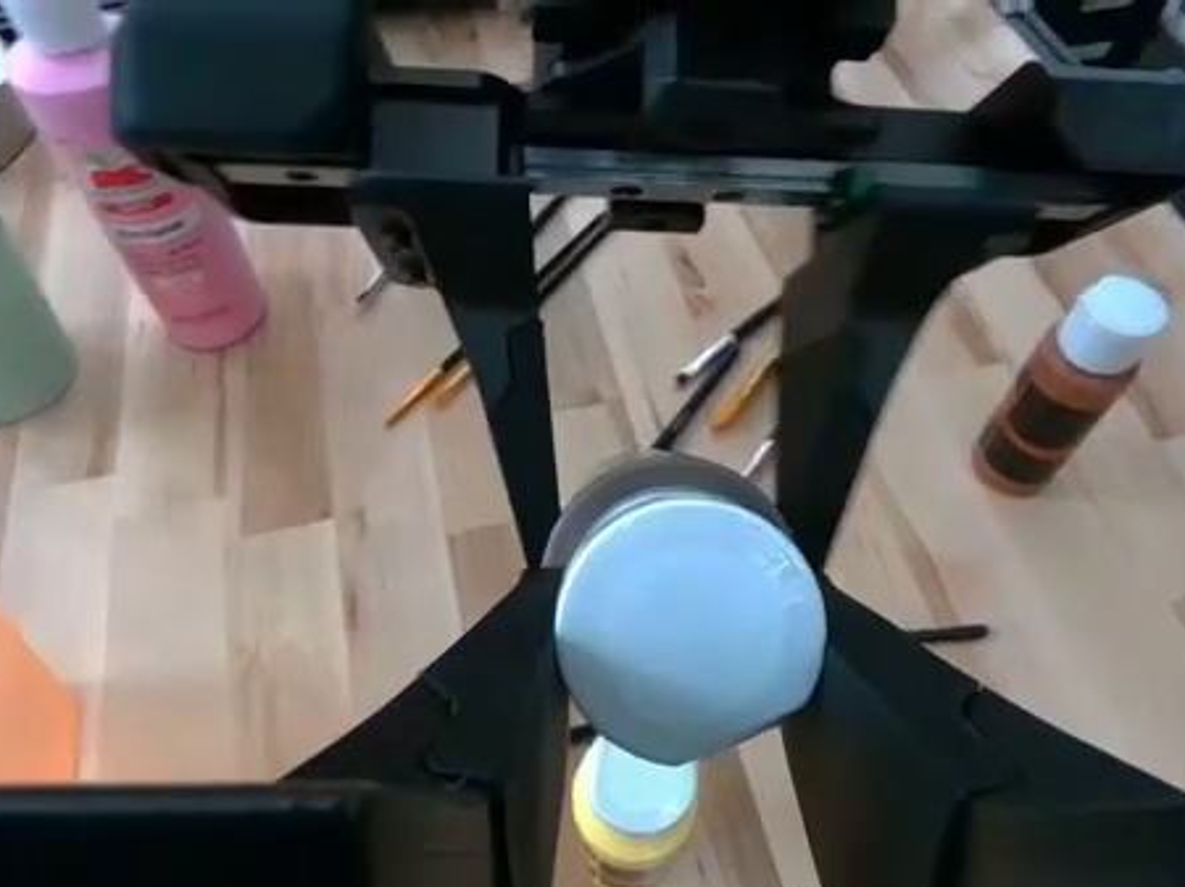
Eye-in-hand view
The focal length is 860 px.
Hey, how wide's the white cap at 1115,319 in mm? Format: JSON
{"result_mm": 26}
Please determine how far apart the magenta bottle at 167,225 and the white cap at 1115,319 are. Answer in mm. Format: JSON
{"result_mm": 354}
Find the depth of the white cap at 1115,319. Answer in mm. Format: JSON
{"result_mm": 280}
